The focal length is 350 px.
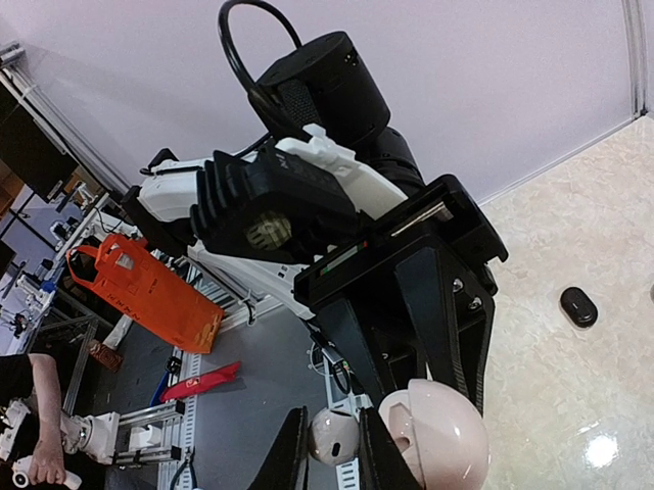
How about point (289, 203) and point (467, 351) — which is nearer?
point (289, 203)

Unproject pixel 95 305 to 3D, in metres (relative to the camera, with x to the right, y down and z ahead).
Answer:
(-2.415, 0.645, 3.024)

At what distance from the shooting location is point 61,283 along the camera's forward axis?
275.2cm

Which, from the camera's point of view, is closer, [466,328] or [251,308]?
[466,328]

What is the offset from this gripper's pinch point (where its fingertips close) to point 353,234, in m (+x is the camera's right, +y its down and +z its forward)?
(0.008, -0.056, 0.031)

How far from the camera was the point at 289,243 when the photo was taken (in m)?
0.123

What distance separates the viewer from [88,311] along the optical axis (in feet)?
9.480

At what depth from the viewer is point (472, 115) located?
546 millimetres

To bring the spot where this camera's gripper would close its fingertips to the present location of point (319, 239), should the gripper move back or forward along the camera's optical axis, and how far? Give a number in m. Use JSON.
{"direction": "forward", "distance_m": 0.028}

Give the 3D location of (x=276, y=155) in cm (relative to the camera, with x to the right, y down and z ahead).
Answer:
(-1.6, -2.7, 10.3)

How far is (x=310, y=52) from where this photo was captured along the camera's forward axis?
17.7 cm

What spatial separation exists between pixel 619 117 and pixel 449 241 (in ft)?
2.549

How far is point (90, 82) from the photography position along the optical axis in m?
0.432

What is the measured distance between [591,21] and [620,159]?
0.875ft

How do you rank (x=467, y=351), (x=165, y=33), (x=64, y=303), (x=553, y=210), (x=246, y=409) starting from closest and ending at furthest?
(x=467, y=351) < (x=165, y=33) < (x=553, y=210) < (x=246, y=409) < (x=64, y=303)

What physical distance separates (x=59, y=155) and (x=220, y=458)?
2.353 ft

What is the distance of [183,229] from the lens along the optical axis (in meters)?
0.411

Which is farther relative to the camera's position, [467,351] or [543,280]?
[543,280]

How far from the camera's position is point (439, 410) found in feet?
0.296

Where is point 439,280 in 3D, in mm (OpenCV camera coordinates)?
(42, 14, 126)

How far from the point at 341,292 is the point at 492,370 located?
15.14 inches

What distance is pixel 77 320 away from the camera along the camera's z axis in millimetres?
2821

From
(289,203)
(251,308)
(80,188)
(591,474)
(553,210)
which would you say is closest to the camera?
(289,203)

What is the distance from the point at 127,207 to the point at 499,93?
59.8cm

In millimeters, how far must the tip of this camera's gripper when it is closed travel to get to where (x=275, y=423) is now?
540

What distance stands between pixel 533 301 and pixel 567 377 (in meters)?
0.129

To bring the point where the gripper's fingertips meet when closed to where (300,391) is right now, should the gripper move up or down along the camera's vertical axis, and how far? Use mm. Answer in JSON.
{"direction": "down", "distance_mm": 207}
